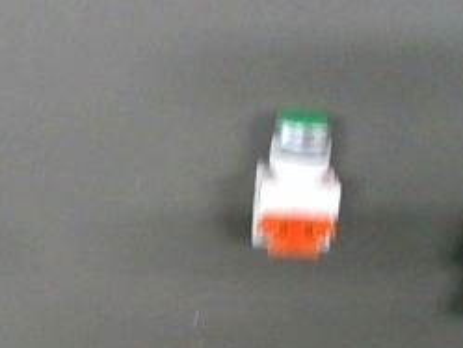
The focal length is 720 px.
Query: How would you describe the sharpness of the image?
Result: The image is blurry and lacks fine detail.
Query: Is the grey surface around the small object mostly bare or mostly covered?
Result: Mostly bare
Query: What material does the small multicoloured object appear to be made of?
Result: It appears to be made of plastic.
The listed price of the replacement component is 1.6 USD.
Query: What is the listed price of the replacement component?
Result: 1.6 USD
Query: How far does the camera sit from the item at pixel [298, 196]? In cm, please.
Result: Approximately 32.9 cm.
